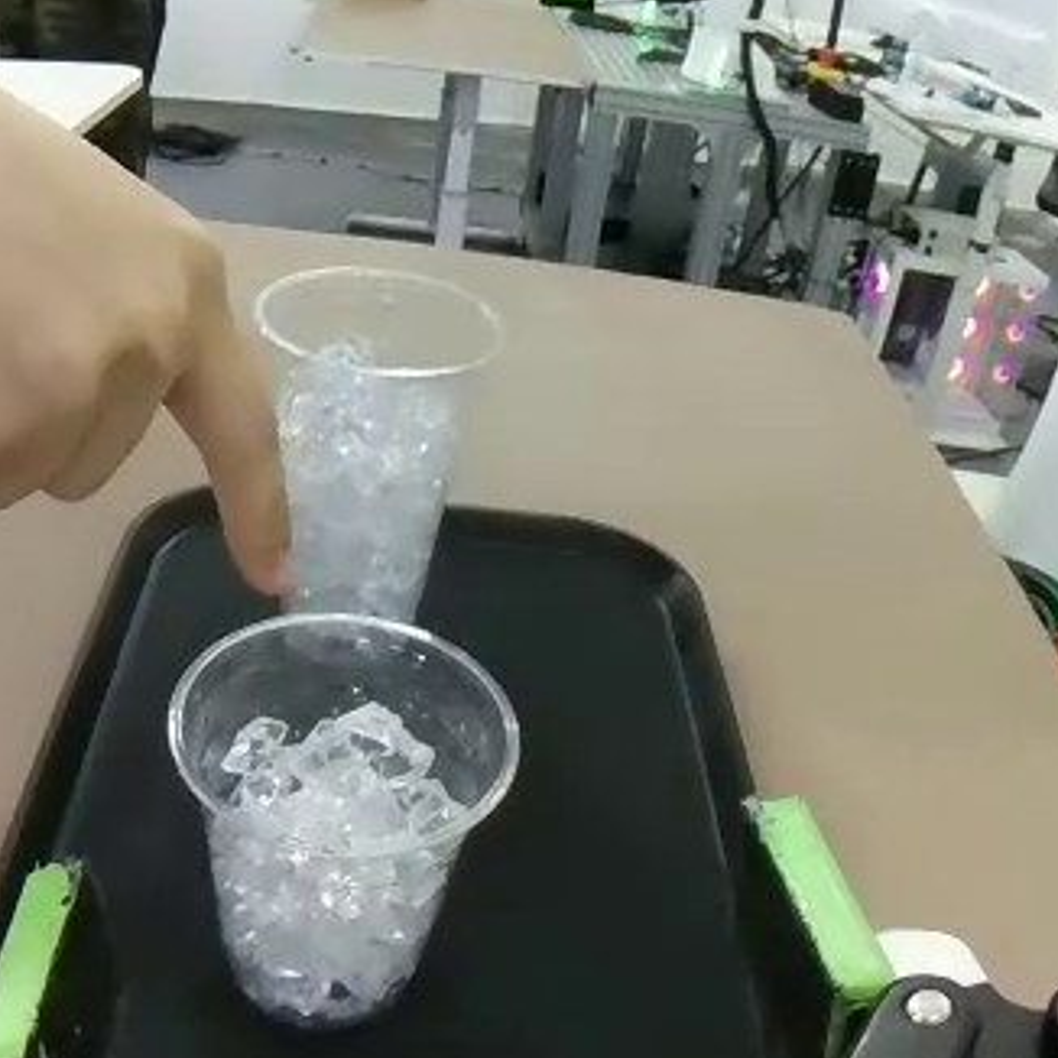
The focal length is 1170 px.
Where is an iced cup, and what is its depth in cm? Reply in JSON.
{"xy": [342, 741], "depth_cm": 33.5}
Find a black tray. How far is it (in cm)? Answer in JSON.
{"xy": [579, 1043], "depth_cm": 34.7}
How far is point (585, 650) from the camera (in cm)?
51.2
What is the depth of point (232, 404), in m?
0.258
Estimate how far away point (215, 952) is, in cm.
36.0
